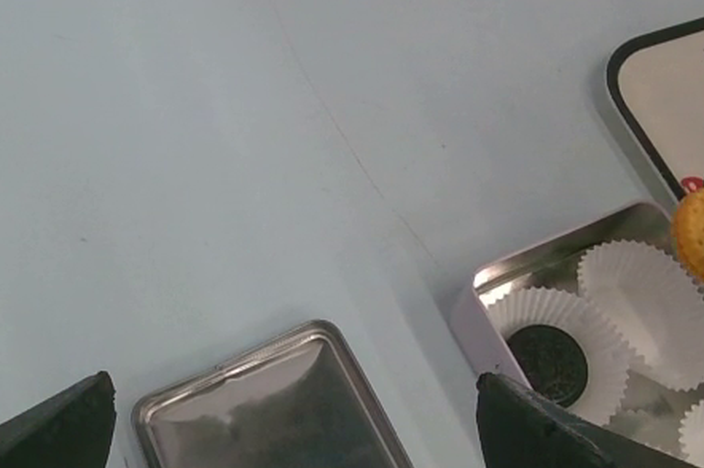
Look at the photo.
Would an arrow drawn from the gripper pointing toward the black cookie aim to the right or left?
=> Right
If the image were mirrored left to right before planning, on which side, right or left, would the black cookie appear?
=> Left
